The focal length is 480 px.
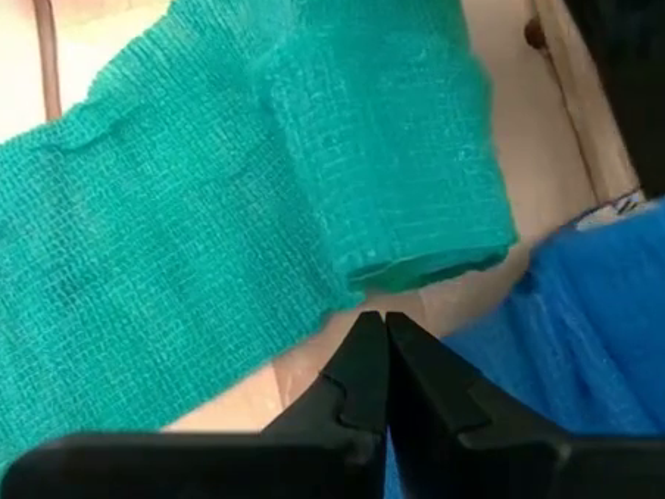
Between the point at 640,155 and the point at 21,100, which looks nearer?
the point at 640,155

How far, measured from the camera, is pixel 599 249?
0.094m

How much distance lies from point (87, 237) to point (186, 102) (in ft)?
0.158

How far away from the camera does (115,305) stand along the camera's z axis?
0.136m

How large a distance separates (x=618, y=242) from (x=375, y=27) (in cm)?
6.6

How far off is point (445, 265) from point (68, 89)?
0.123 metres

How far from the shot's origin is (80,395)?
13.4cm

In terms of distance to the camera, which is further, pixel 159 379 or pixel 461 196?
pixel 159 379

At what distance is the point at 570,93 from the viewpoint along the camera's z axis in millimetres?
130

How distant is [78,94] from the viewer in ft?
0.472

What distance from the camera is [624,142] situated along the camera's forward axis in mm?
109

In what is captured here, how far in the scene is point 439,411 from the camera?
64mm

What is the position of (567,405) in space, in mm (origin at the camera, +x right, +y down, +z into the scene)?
(51, 34, 103)

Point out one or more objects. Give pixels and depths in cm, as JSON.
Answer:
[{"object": "teal-green roll", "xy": [389, 167], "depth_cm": 9.9}]

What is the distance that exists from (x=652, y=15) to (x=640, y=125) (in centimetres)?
2.3

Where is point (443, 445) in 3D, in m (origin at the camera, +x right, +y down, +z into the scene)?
(0.015, 0.027, 0.065)

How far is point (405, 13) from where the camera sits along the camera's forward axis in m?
0.101

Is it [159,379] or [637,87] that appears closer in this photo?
[637,87]
